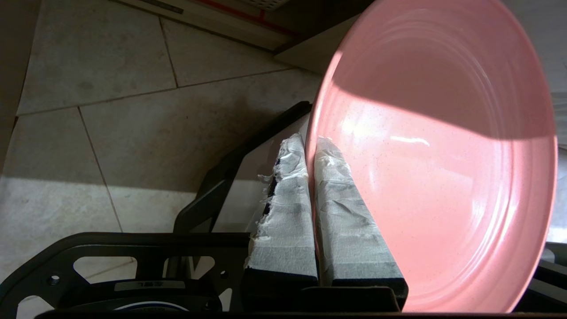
<question>How far apart, point to point, are the tiled floor at (111, 111) and the point at (452, 131)?</question>
<answer>Around 57.9 cm.</answer>
<question>Of the point at (253, 107) and the tiled floor at (111, 111), is the latter farther from the camera?</question>
<answer>No.</answer>
<question>Would you say the point at (452, 131) or the point at (17, 42) is farther from the camera?</question>
<answer>The point at (17, 42).</answer>
<question>What's the distance to the point at (278, 62) from the camera position?</question>
<answer>Around 66.8 cm.</answer>
